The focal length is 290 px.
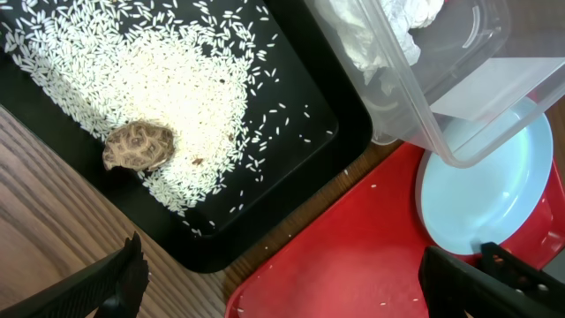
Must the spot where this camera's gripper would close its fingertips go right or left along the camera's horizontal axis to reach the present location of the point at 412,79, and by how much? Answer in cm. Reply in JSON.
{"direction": "right", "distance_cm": 7.4}

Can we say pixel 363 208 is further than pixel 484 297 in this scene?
Yes

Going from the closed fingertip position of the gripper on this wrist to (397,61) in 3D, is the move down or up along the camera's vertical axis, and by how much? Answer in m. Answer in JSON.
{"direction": "up", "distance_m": 0.088}

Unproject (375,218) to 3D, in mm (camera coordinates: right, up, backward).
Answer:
(99, -63, -306)

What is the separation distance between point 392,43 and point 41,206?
0.880 ft

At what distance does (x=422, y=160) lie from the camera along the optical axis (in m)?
0.302

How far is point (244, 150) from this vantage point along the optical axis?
24.7cm

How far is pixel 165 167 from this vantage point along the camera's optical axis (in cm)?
23.1

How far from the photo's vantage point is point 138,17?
0.661 feet

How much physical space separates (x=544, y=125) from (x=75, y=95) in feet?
1.531

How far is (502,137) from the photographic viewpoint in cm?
18.9

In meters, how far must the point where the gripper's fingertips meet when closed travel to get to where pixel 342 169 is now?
0.151

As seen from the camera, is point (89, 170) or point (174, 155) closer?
point (89, 170)

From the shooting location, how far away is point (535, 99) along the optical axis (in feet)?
0.647

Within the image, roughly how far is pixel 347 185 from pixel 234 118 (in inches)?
5.18

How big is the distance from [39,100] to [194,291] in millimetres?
199

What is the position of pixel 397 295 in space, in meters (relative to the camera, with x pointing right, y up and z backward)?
(0.139, -0.164, -0.344)

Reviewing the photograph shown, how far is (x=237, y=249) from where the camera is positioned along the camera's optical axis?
0.762 feet

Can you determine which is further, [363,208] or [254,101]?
[363,208]

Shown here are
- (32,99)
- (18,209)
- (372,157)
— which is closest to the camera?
(32,99)

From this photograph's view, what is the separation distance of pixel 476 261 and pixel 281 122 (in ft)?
0.973

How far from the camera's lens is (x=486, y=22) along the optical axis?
279 millimetres

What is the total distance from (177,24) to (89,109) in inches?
3.52

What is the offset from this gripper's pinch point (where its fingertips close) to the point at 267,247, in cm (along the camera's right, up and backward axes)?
(-1.4, -5.2, -18.5)

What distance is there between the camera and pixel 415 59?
0.705ft

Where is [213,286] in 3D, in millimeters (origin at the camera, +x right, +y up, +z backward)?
(-67, -121, -273)

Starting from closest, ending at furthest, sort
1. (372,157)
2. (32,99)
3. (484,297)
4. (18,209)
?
(484,297) → (32,99) → (18,209) → (372,157)
